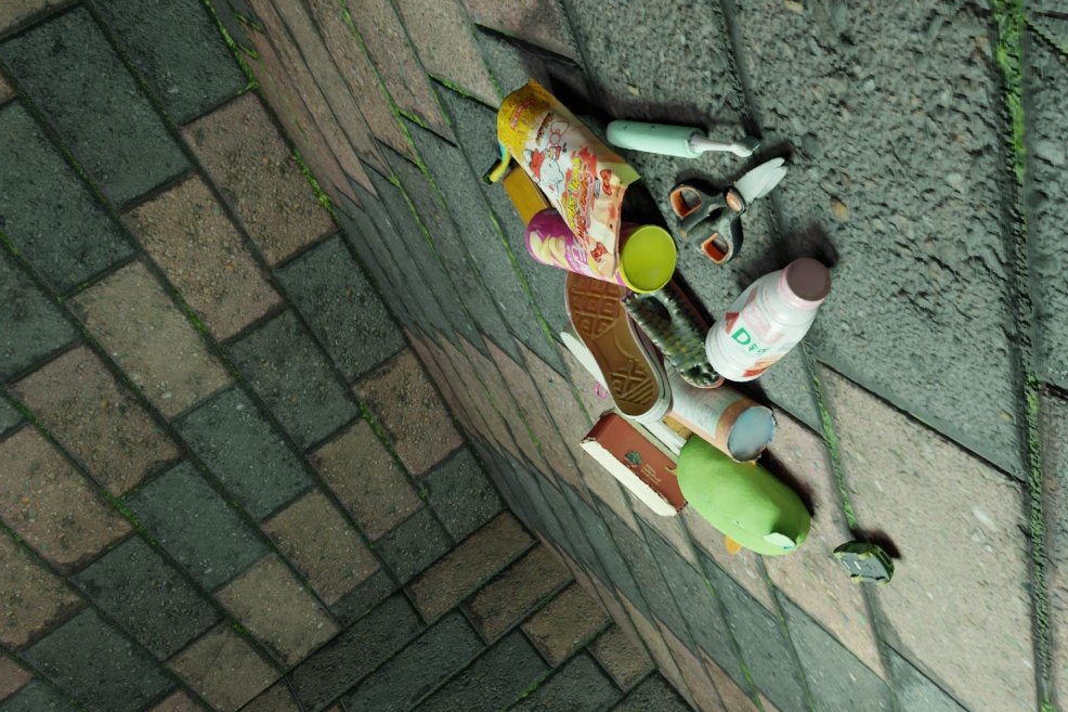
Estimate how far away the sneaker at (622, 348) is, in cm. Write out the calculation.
Opposite edges: (569, 274), (647, 423)
Physical span parallel to the image plane ≈ 19.9 cm
Span in the image = √((647 − 569)² + (423 − 274)²) = 168 px
Focal length ≈ 990 px
Depth = focal length × physical span / span in the image = 990 × 19.9 / 168 = 117.3 cm
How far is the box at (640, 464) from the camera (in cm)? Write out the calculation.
Opposite edges: (595, 422), (686, 503)
Physical span parallel to the image plane ≈ 17.4 cm
Span in the image = √((686 − 595)² + (503 − 422)²) = 122 px
Depth = focal length × physical span / span in the image = 990 × 17.4 / 122 = 141.2 cm
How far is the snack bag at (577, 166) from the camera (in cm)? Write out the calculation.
Opposite edges: (498, 109), (615, 273)
Physical span parallel to the image plane ≈ 20.6 cm
Span in the image = √((615 − 498)² + (273 − 109)²) = 201 px
Depth = focal length × physical span / span in the image = 990 × 20.6 / 201 = 101.5 cm
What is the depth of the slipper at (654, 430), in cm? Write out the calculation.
Opposite edges: (559, 336), (683, 446)
Physical span parallel to the image plane ≈ 22.6 cm
Span in the image = √((683 − 559)² + (446 − 336)²) = 166 px
Depth = focal length × physical span / span in the image = 990 × 22.6 / 166 = 134.8 cm
